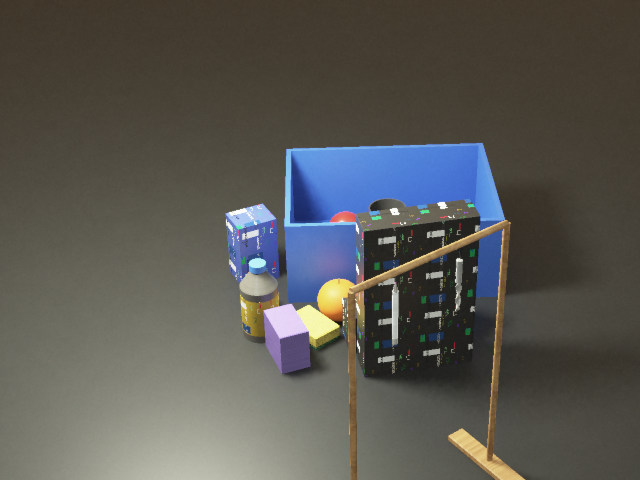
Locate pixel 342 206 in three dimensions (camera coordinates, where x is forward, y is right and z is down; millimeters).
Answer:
(2354, 47, -70)

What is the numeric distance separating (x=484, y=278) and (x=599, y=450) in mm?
443

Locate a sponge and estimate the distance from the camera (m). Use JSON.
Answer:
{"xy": [319, 327], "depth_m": 2.013}

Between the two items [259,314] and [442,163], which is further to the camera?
[442,163]

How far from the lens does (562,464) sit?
174.8 centimetres

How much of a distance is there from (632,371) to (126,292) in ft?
3.118

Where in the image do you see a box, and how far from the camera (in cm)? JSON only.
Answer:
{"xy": [418, 287], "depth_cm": 185.7}

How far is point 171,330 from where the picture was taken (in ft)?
6.777

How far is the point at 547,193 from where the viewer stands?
2.446 m

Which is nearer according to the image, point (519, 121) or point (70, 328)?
point (70, 328)

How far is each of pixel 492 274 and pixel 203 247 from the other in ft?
1.960

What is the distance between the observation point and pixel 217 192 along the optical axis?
8.162 feet

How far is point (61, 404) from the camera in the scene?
189.9cm

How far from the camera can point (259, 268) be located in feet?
6.438

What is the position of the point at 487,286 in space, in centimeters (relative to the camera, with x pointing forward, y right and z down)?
(211.5, 31.5, 8.7)

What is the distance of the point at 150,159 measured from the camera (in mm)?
2626

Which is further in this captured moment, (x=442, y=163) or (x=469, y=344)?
(x=442, y=163)

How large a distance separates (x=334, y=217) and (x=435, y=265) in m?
0.459

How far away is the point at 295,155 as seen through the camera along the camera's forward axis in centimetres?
228.7
